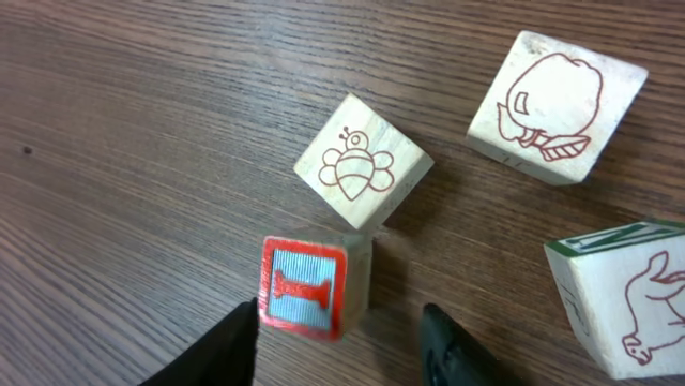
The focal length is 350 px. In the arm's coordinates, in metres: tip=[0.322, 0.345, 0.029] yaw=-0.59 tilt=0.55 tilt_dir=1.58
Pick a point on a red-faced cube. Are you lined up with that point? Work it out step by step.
Red-faced cube: at (315, 269)
Going straight down, the gripper lands at: (353, 305)
Gap right in the image ≈ -0.011 m
Gap up in the image ≈ 0.012 m
Image right, in the arm's axes = (cos(yaw), sin(yaw)) = (cos(-0.59), sin(-0.59)) = (0.831, -0.556)
Image up, in the arm's axes = (-sin(yaw), cos(yaw)) = (0.556, 0.831)
Move = gap right × image right + gap up × image up = -0.011 × (0.831, -0.556) + 0.012 × (0.556, 0.831) = (-0.002, 0.016) m
Target = tip + move = (0.322, 0.345) + (-0.002, 0.016) = (0.320, 0.361) m
Length of the move = √((-0.002)² + 0.016²) = 0.016 m
Lined up (within 0.02 m)? 0.016 < 0.02, so yes
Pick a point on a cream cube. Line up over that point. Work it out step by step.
Cream cube: at (562, 92)
Going straight down, the gripper lands at: (353, 305)
Gap right in the image ≈ 0.056 m
Gap up in the image ≈ 0.059 m
Image right, in the arm's axes = (cos(yaw), sin(yaw)) = (cos(-0.59), sin(-0.59)) = (0.831, -0.556)
Image up, in the arm's axes = (-sin(yaw), cos(yaw)) = (0.556, 0.831)
Move = gap right × image right + gap up × image up = 0.056 × (0.831, -0.556) + 0.059 × (0.556, 0.831) = (0.079, 0.018) m
Target = tip + move = (0.322, 0.345) + (0.079, 0.018) = (0.401, 0.363) m
Length of the move = √(0.079² + 0.018²) = 0.081 m
Lined up to begin with (within 0.02 m)? 0.081 ≥ 0.02, so no
